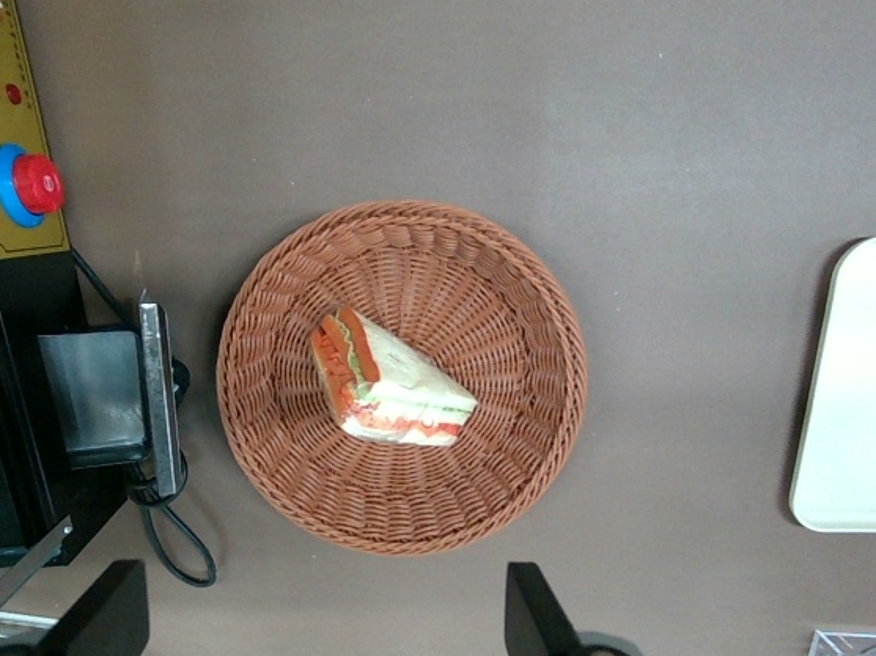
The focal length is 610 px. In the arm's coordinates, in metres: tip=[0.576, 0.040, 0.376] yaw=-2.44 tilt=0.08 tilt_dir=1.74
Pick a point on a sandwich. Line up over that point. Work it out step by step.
Sandwich: at (398, 392)
Spot straight below the gripper: (372, 362)
Gap right in the picture ≈ 0.019 m
Gap up in the picture ≈ -0.020 m
Picture right, in the arm's axes = (cos(yaw), sin(yaw)) = (cos(-2.44), sin(-2.44)) = (-0.764, -0.645)
Picture up, in the arm's axes = (-sin(yaw), cos(yaw)) = (0.645, -0.764)
Move = gap right * picture right + gap up * picture up = 0.019 * (-0.764, -0.645) + (-0.020) * (0.645, -0.764) = (-0.027, 0.003) m
Goal = tip + move = (0.576, 0.040) + (-0.027, 0.003) = (0.549, 0.043) m
Distance to move = sqrt((-0.027)^2 + 0.003^2) = 0.027 m
Lined up to begin with (within 0.02 m)? 0.027 >= 0.02, so no
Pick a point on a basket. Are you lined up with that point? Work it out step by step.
Basket: at (499, 271)
Spot straight below the gripper: (372, 362)
Gap right in the picture ≈ 0.098 m
Gap up in the picture ≈ 0.055 m
Picture right, in the arm's axes = (cos(yaw), sin(yaw)) = (cos(-2.44), sin(-2.44)) = (-0.764, -0.645)
Picture up, in the arm's axes = (-sin(yaw), cos(yaw)) = (0.645, -0.764)
Move = gap right * picture right + gap up * picture up = 0.098 * (-0.764, -0.645) + 0.055 * (0.645, -0.764) = (-0.039, -0.105) m
Goal = tip + move = (0.576, 0.040) + (-0.039, -0.105) = (0.537, -0.065) m
Distance to move = sqrt((-0.039)^2 + (-0.105)^2) = 0.112 m
Lined up (within 0.02 m)? 0.112 >= 0.02, so no
